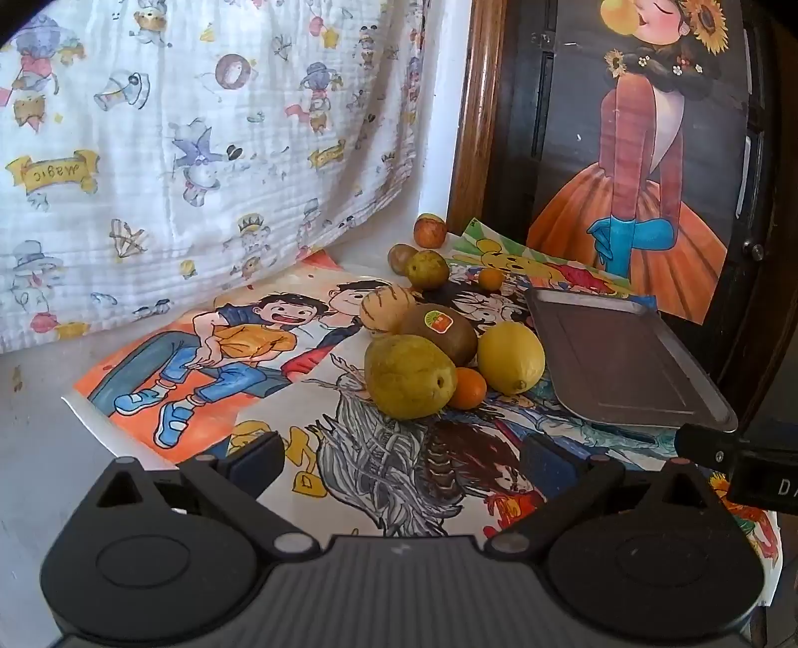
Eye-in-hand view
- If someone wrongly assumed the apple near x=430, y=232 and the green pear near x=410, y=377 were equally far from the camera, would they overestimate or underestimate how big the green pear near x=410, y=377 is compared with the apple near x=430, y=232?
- overestimate
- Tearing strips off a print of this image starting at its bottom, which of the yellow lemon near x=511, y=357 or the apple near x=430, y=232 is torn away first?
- the yellow lemon
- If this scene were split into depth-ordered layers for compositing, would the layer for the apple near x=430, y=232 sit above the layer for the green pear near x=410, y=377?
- no
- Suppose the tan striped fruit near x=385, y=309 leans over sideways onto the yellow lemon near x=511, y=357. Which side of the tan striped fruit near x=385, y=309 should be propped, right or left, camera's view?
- right
